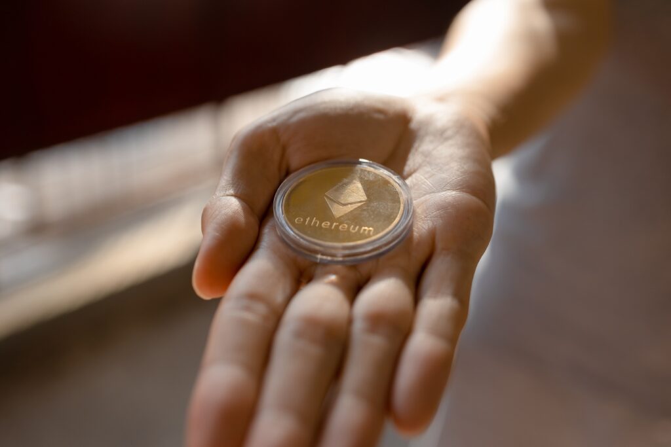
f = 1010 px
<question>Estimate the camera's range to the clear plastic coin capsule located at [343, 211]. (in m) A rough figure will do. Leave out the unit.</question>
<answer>0.33</answer>
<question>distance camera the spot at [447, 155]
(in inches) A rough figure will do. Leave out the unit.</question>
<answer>13</answer>
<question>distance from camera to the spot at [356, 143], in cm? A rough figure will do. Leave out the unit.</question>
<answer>35</answer>
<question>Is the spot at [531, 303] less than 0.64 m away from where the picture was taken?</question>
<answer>yes</answer>
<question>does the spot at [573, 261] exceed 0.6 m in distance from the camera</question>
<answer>no</answer>
